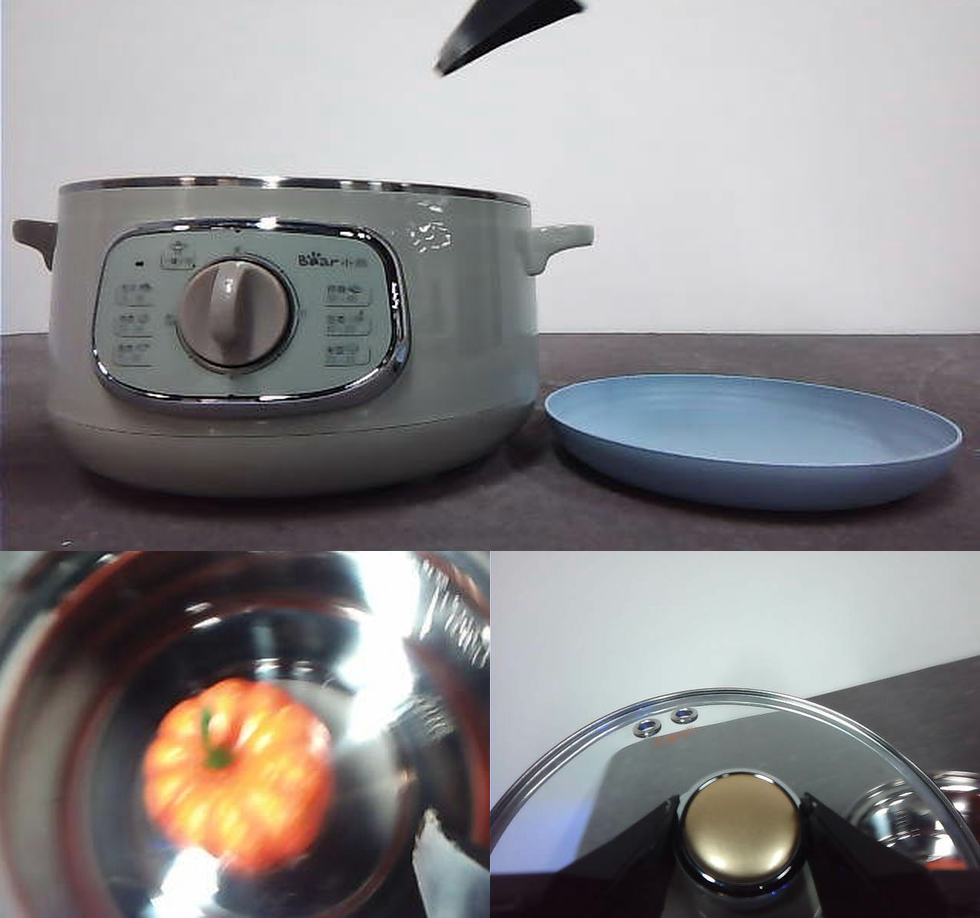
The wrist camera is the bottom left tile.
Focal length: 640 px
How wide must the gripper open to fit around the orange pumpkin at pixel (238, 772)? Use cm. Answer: roughly 7.6 centimetres
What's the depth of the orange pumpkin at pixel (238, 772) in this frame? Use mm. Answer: roughly 249 millimetres
